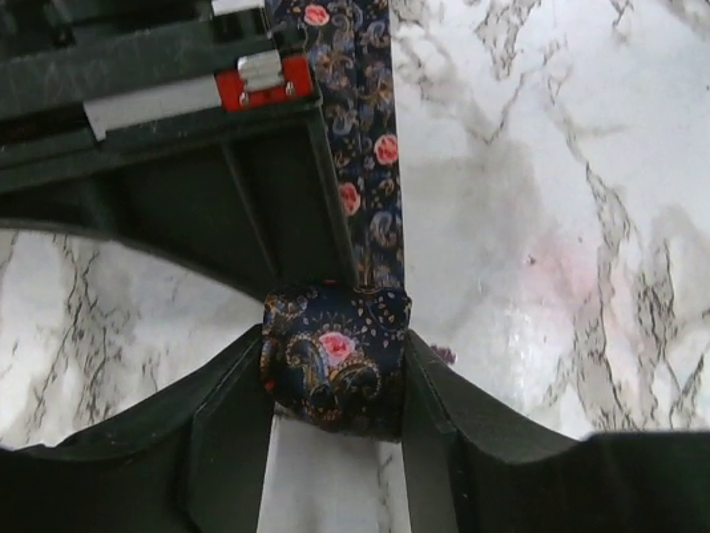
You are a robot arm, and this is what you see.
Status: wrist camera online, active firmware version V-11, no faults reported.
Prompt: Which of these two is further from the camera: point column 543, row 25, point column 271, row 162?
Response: point column 543, row 25

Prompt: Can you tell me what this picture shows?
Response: It shows a close-up view of black gripper fingers around a dark floral and paisley fabric item, with a black plastic object beside it on a white marbled surface.

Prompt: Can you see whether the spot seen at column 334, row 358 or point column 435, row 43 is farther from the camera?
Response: point column 435, row 43

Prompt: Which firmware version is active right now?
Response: The active firmware version is V-11.

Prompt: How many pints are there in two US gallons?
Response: There are 16 US pints in two US gallons.

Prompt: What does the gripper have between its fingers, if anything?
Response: It has a dark, patterned piece of fabric between its fingers.

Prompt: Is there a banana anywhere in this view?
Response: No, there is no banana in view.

